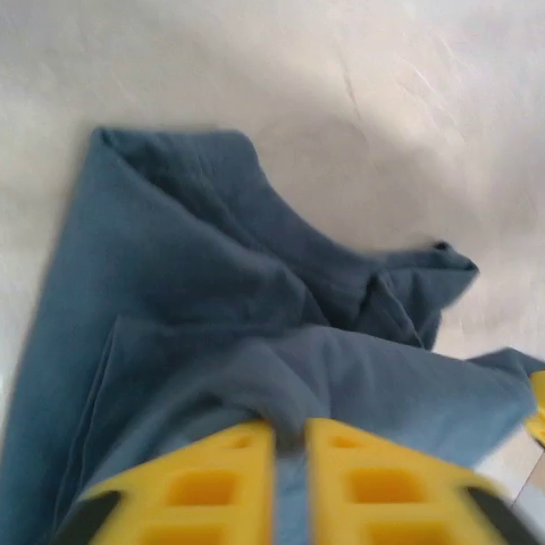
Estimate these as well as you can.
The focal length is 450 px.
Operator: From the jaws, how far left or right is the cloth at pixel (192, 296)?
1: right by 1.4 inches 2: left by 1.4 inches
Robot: 2
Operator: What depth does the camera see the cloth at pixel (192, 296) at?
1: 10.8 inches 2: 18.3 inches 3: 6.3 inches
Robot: 3
